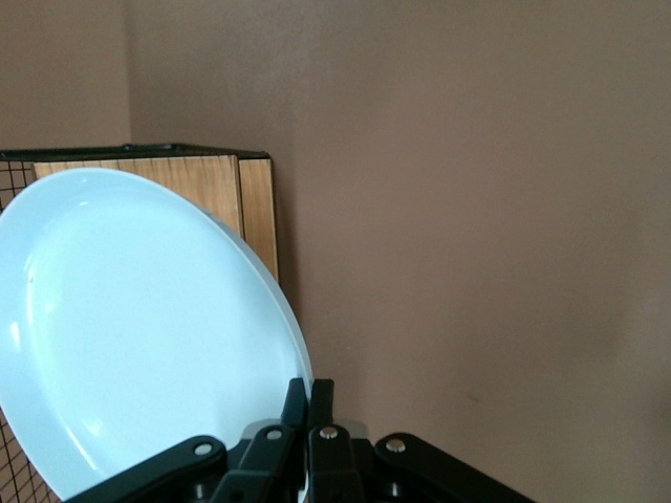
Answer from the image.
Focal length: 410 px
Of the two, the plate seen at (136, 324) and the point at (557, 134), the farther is the point at (557, 134).
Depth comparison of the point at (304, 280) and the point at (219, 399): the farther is the point at (304, 280).
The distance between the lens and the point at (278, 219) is 46.3 centimeters.
